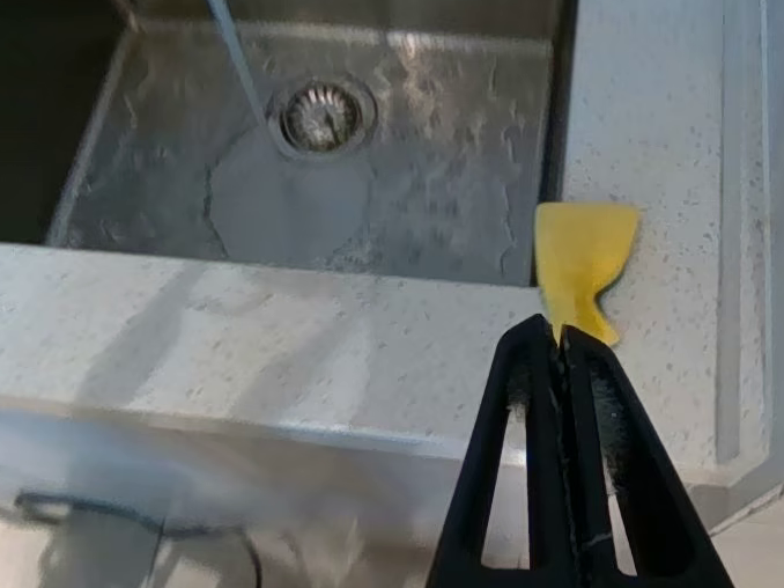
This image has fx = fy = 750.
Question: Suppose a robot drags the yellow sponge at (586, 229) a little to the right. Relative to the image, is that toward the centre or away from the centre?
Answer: away from the centre

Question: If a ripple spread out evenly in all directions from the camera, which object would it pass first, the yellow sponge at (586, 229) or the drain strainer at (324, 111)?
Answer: the yellow sponge

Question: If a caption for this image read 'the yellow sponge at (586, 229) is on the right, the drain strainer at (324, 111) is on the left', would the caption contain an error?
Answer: no

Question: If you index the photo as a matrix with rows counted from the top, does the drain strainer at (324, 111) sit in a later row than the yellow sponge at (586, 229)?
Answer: no

